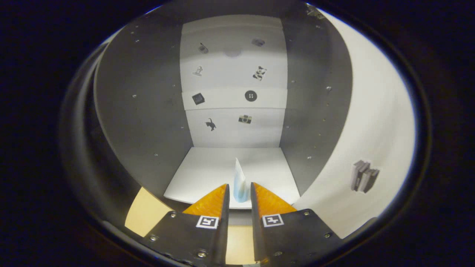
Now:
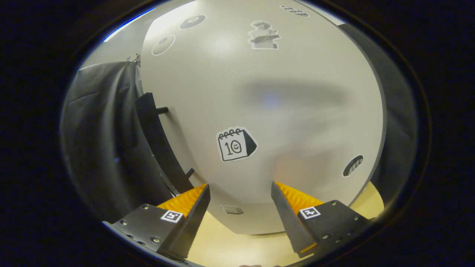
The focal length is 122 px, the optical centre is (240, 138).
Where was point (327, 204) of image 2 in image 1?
on the gripper
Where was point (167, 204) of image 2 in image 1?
on the gripper
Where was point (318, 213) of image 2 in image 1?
on the gripper
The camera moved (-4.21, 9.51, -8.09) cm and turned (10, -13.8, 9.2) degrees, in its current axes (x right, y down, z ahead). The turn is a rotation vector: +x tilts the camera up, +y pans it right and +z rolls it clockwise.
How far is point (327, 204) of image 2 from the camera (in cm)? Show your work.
Match in image 1: it moves with the camera, so can't triangulate
Depth ≈ 6.4 cm
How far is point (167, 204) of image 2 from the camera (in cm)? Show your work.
Match in image 1: it moves with the camera, so can't triangulate
Depth ≈ 7.9 cm
